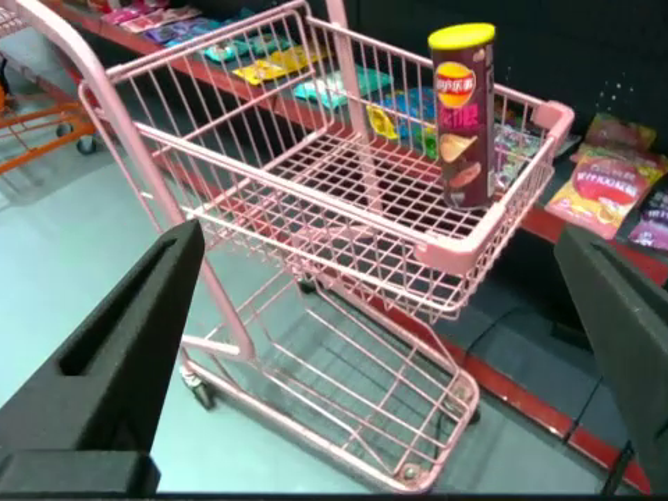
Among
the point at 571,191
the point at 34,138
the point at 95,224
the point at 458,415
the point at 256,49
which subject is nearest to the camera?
the point at 571,191

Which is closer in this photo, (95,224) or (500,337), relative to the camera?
(500,337)

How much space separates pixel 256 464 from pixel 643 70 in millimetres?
1068

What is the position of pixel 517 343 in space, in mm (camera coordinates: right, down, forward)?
(419, 211, 1005)

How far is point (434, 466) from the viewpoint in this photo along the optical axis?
81.9 centimetres

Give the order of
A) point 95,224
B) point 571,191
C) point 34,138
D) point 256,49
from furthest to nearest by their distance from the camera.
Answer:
point 34,138
point 95,224
point 256,49
point 571,191

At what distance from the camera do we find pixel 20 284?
56.63 inches

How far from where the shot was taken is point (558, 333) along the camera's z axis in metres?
0.996

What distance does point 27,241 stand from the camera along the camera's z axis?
158.0 cm

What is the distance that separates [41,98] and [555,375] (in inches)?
102.49

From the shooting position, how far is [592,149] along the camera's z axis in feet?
2.684

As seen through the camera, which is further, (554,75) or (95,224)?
(95,224)

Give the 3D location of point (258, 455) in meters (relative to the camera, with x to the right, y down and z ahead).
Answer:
(-0.163, 0.448, 0.976)

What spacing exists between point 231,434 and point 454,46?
0.908m

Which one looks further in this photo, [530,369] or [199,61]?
[199,61]

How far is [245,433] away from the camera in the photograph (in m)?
1.012

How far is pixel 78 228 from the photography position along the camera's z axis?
1.601 m

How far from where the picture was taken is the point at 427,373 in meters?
1.030

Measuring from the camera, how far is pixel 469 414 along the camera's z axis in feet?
2.797

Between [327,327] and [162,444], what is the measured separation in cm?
46.7

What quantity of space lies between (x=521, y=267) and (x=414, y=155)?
1.563 feet

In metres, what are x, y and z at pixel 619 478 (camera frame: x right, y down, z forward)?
(0.538, 0.427, 0.812)

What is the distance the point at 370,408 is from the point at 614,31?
0.874 m
